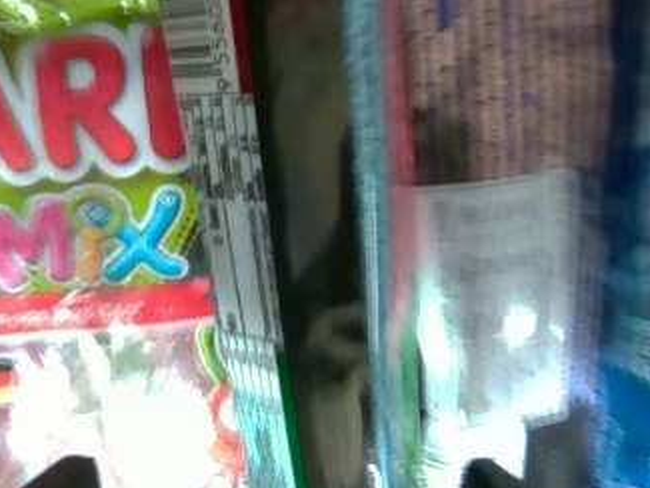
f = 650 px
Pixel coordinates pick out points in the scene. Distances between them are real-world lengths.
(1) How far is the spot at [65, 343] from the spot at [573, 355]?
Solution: That's roughly 89 mm.
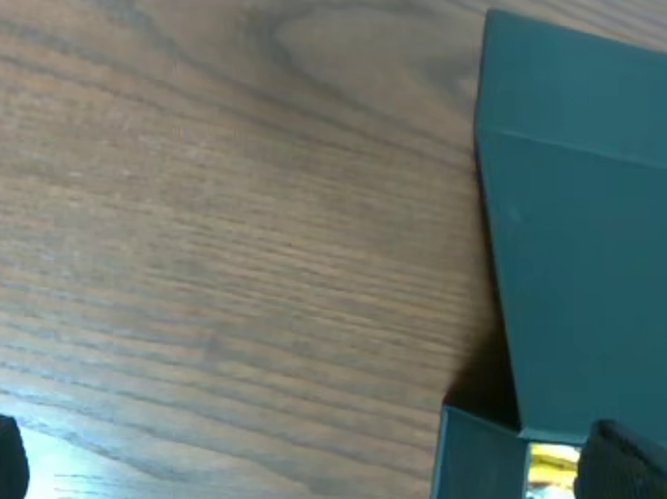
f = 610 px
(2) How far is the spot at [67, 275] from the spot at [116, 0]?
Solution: That's roughly 150 mm.
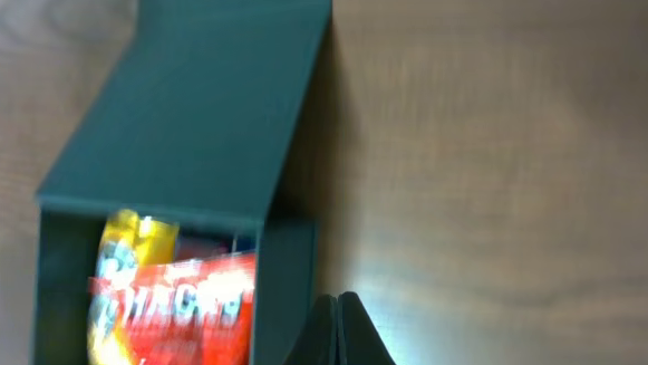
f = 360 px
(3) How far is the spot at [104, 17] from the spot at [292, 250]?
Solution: That's roughly 321 mm.
